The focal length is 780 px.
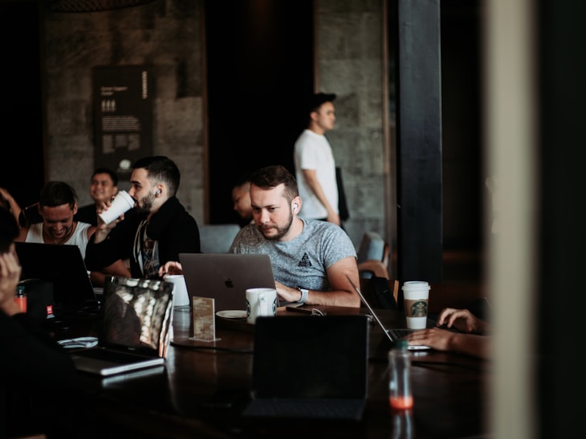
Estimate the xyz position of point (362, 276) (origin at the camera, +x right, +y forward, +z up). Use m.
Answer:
(0.50, 5.67, -0.41)

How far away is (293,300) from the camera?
3.21 m

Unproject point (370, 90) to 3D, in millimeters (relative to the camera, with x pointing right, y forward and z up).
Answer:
(813, 8205, 1360)

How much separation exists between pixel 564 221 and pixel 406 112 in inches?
123

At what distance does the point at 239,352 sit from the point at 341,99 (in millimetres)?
6044

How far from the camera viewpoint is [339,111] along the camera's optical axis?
8186 mm

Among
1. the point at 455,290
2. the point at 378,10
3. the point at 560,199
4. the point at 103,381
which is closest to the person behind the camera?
the point at 560,199

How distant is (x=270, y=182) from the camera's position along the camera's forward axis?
3.60m

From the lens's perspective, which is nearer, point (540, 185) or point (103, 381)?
point (540, 185)

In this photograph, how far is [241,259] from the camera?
2903 millimetres

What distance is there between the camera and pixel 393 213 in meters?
8.43

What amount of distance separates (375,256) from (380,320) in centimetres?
331

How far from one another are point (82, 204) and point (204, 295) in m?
5.69

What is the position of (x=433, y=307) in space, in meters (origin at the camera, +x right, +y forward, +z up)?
(0.58, 3.26, -0.37)

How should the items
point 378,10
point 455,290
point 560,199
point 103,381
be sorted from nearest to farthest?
point 560,199
point 103,381
point 455,290
point 378,10

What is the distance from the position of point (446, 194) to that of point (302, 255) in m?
9.36

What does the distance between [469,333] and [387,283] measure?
828 millimetres

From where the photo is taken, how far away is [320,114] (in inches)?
257

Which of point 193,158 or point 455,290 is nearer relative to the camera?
point 455,290

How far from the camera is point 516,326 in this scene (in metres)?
0.71

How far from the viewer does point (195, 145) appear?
8.31 meters

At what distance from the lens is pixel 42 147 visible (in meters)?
8.40

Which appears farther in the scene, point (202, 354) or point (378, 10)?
point (378, 10)
